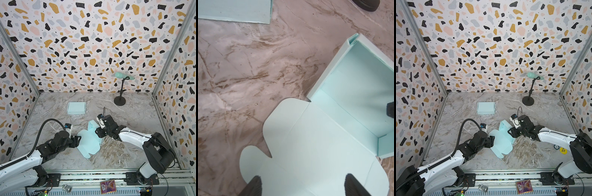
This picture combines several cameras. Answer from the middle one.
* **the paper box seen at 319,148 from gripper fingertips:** 11 centimeters
